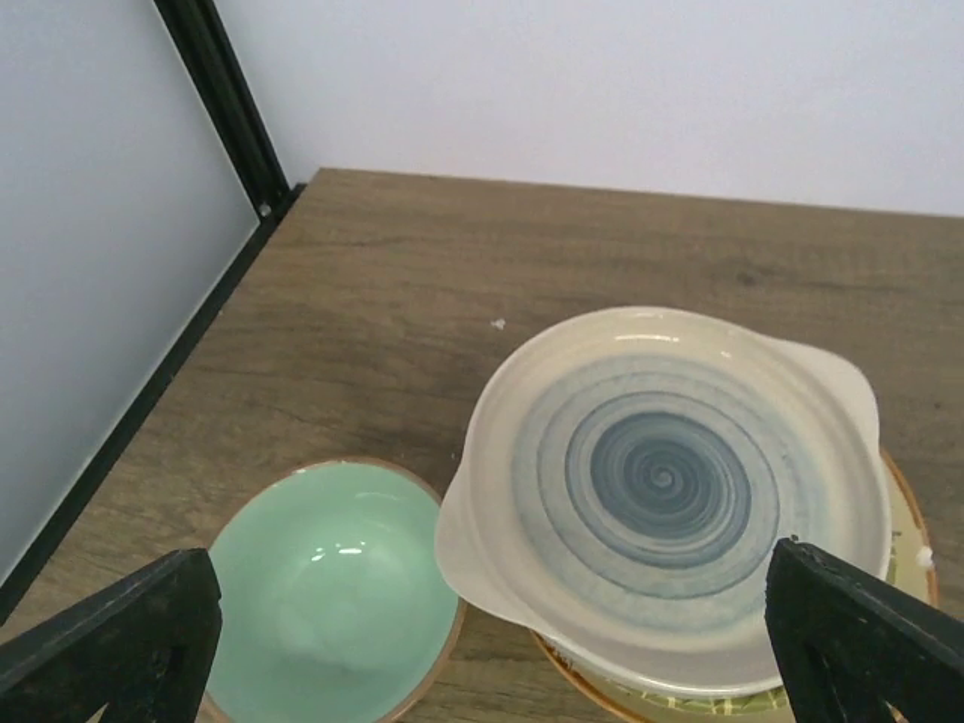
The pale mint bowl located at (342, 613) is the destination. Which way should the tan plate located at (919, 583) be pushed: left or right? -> left
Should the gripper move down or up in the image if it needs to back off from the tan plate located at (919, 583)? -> up
